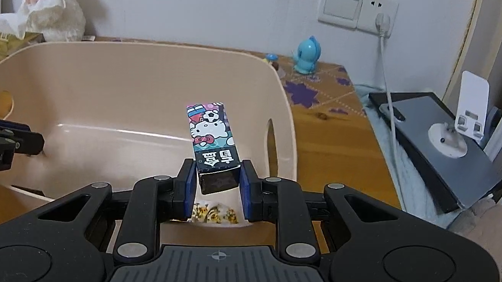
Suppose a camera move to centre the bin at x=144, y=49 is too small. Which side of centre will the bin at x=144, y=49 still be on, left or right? Left.
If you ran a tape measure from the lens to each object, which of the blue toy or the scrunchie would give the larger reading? The blue toy.
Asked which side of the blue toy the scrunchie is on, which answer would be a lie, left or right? Right.
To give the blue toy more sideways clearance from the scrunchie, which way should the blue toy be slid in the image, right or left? Right.
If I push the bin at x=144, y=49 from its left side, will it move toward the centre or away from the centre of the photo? Toward the centre.
